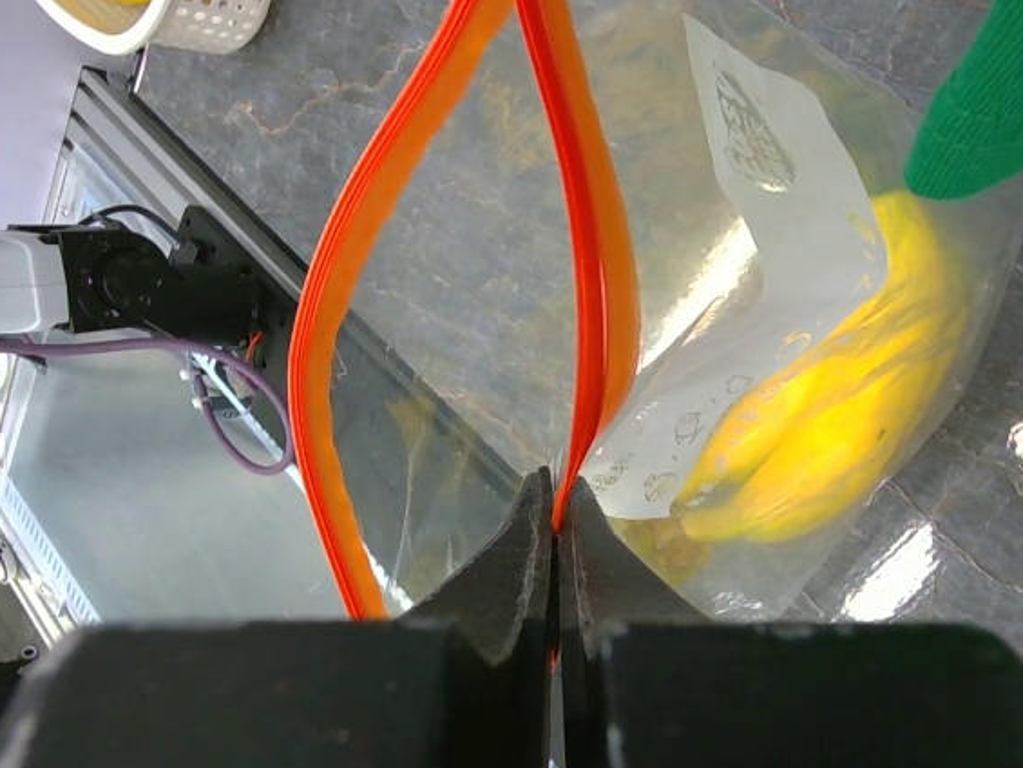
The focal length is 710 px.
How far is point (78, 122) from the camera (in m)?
0.666
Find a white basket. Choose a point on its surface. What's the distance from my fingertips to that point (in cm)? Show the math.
Where the fingertips would meet: pixel (557, 490), depth ≈ 14.9 cm
White basket: pixel (210, 0), depth ≈ 46.0 cm
Forward = object depth − fingertip depth = 46.0 − 14.9 = 31.1 cm
Right of the fingertips ≈ -23.2 cm
Down from the fingertips ≈ -27.7 cm
Straight-line distance = √(forward² + right² + down²) = √(31.1² + (-23.2)² + (-27.7)²) = 47.7 cm
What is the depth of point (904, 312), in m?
0.310
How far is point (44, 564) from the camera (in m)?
0.790
